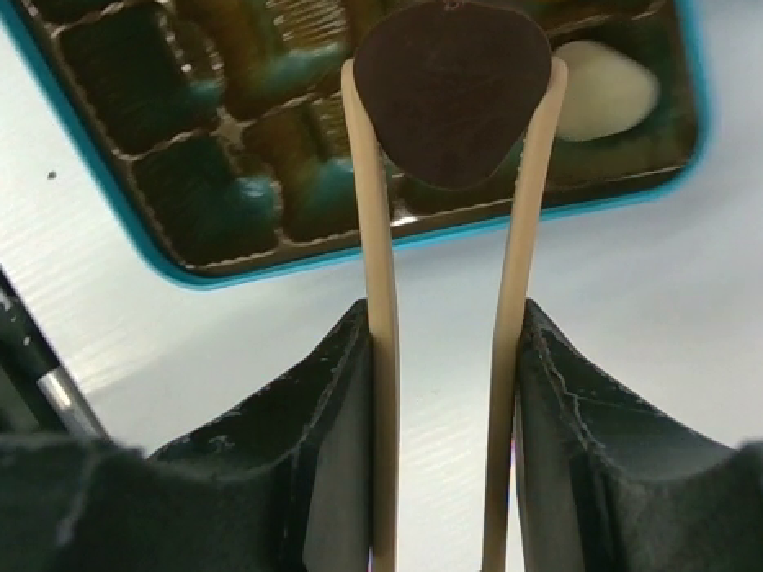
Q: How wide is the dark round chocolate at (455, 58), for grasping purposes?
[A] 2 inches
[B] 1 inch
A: [B]
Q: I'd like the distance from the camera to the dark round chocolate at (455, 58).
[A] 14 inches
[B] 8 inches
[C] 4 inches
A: [C]
